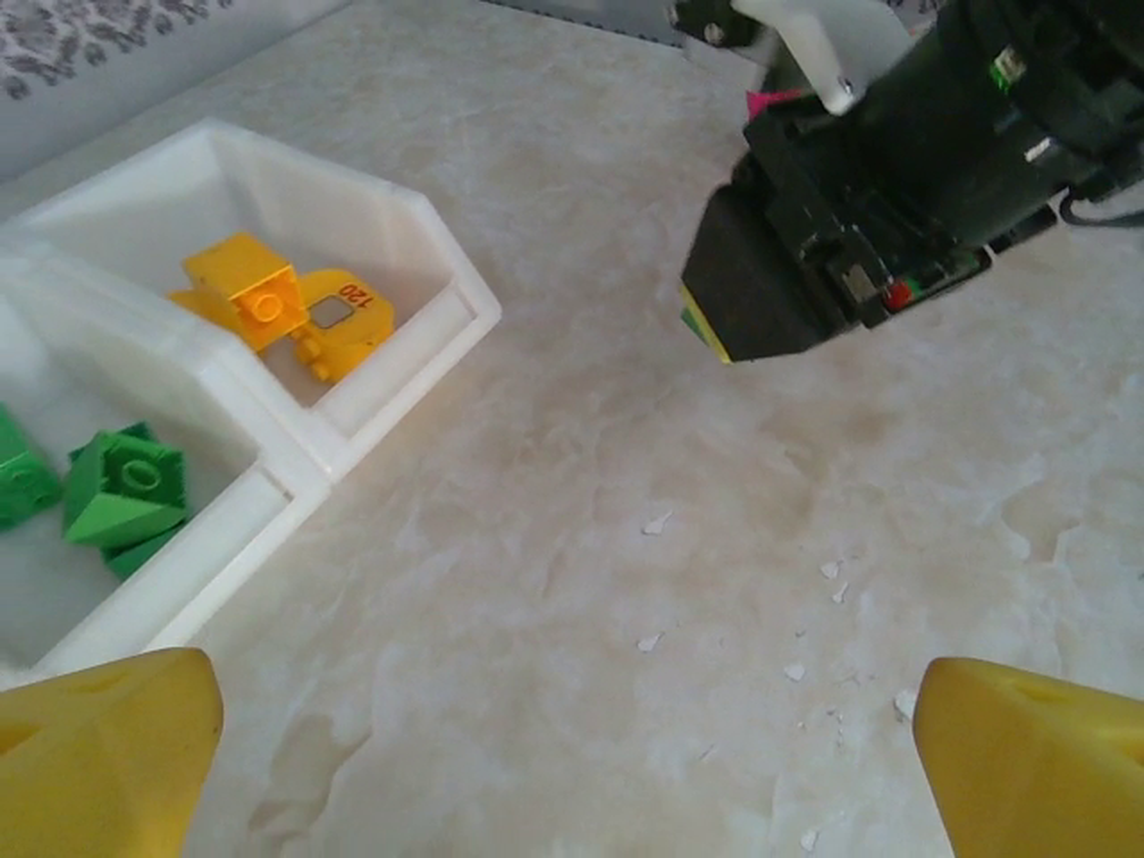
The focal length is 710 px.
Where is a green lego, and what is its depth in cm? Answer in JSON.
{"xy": [126, 492], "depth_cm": 25.5}
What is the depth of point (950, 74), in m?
0.170
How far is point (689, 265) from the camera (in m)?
0.246
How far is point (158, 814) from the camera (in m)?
0.082
